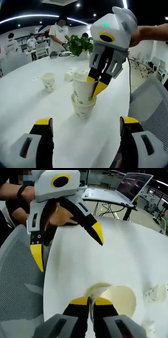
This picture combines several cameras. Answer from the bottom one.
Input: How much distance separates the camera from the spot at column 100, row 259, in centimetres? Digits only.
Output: 28.6
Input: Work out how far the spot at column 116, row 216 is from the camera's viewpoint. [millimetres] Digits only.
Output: 1810
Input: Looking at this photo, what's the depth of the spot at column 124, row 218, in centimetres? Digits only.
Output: 50.8
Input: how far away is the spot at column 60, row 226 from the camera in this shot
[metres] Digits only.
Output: 0.384
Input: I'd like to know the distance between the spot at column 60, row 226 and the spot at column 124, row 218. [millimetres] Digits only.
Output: 480
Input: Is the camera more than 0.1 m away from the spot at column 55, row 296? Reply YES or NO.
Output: YES.
